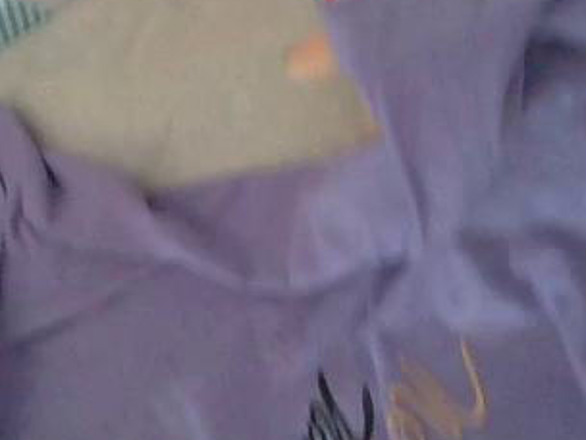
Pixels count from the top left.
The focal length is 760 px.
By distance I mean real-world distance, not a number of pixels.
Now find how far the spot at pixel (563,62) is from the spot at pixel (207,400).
26.2 centimeters.

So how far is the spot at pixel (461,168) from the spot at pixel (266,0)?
21.7 centimeters.

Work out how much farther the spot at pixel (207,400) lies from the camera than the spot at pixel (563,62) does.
16.4 centimeters.

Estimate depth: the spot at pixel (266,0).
42.8 centimeters.

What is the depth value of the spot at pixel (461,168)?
25.2 centimeters.

